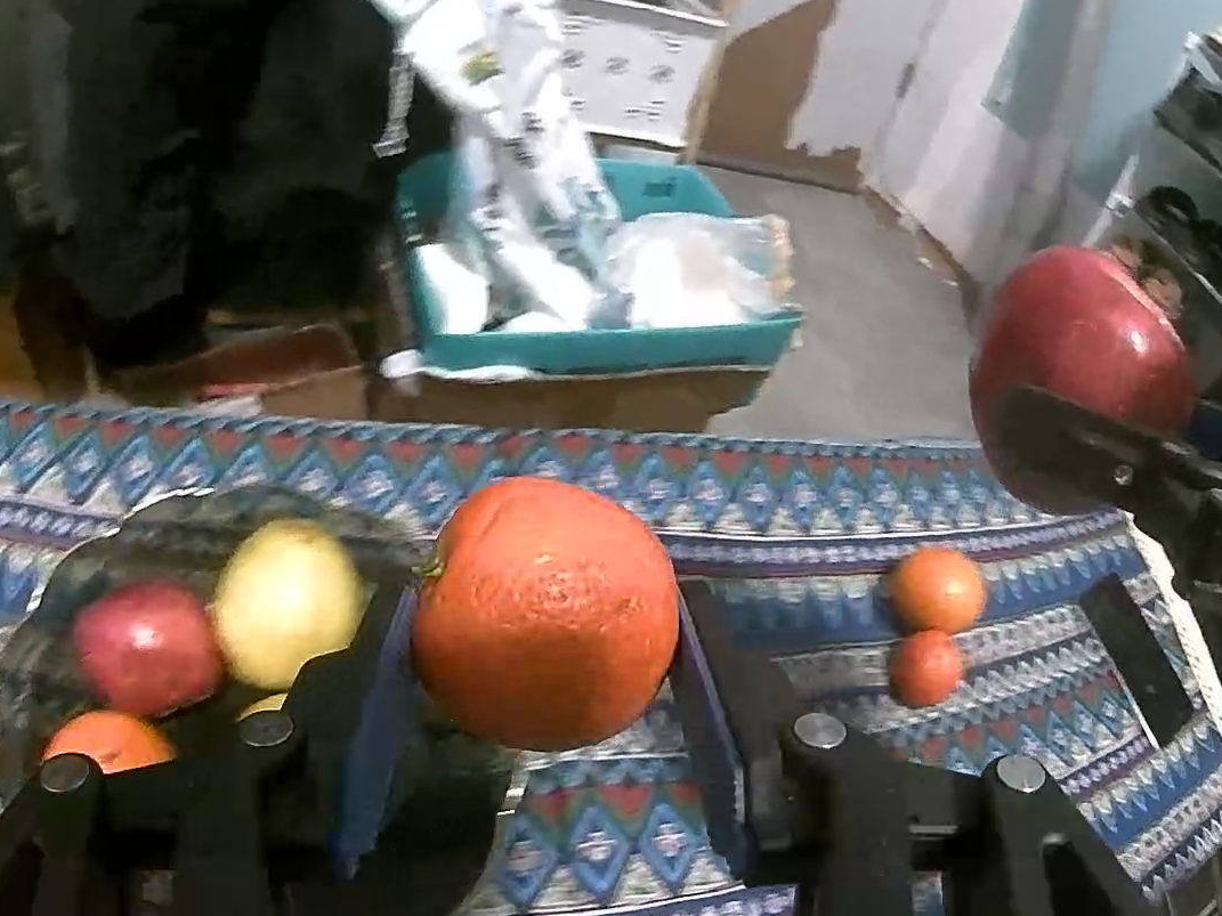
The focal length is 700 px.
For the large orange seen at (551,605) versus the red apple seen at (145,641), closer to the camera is the large orange.
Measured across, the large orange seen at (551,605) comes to 3.9cm.
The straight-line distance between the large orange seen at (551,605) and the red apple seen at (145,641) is 24.1cm.
